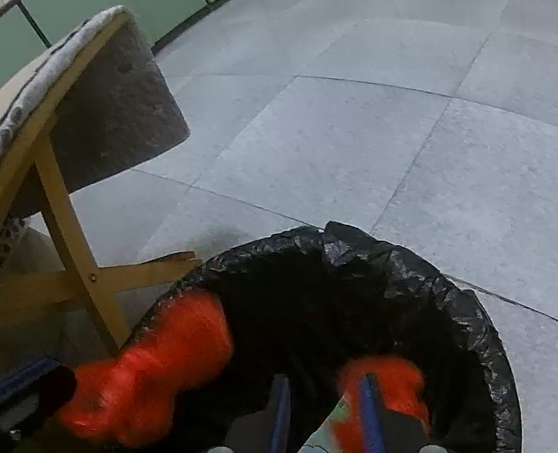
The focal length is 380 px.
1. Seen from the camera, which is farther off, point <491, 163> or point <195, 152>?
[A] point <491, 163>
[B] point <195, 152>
B
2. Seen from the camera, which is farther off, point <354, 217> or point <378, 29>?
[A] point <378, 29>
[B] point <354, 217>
A
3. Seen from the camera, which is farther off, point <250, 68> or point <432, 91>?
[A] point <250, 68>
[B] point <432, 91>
A
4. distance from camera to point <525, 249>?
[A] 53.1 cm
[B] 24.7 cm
A
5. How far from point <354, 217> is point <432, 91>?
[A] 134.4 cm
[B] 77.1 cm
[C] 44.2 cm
C
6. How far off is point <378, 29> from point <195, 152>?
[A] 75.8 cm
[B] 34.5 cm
A
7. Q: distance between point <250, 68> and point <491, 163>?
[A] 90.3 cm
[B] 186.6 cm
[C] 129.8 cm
A
